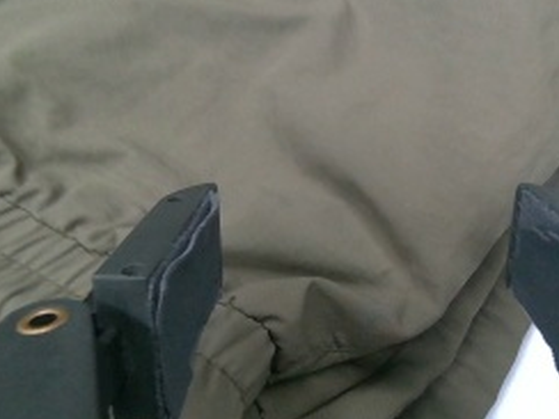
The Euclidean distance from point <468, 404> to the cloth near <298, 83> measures 133 millimetres.
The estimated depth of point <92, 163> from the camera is 209 millimetres.
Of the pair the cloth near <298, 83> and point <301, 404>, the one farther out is the cloth near <298, 83>.
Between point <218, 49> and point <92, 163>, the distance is 72 millimetres.
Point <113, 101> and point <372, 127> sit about 111 millimetres from each other.
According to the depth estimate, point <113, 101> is 217 millimetres from the camera.
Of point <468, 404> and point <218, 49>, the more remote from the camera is point <218, 49>.
